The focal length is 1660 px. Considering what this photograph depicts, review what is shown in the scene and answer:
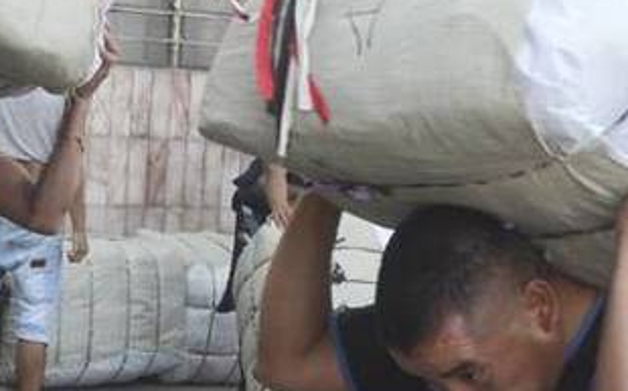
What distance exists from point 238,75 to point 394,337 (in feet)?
1.43

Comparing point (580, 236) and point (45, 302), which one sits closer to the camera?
point (580, 236)

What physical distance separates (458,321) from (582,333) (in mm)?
212

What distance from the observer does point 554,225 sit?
2.24 meters

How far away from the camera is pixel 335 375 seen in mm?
2793

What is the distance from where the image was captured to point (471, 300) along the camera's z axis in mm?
2239

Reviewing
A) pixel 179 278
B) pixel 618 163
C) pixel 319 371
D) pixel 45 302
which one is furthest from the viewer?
pixel 179 278

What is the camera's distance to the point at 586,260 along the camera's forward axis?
2313mm

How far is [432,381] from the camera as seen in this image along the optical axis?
2.33m

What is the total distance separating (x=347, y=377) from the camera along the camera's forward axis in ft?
9.10

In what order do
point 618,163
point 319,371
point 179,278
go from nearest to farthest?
point 618,163 → point 319,371 → point 179,278

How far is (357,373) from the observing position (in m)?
2.76

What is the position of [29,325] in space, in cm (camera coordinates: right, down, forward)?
(-109, 50, 652)

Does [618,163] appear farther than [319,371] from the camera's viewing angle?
No

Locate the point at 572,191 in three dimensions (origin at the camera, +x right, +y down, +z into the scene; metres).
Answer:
(0.33, 0.00, 2.12)

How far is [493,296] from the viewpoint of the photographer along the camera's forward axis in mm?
2252

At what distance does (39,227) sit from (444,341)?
195cm

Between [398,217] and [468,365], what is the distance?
0.38 metres

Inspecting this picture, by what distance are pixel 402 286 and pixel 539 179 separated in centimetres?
28

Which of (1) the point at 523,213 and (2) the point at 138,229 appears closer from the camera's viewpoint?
(1) the point at 523,213

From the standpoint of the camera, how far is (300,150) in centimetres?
227

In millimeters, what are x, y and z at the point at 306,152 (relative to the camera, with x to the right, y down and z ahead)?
(-10, -58, 2270)

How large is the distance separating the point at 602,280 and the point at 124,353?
5610 millimetres
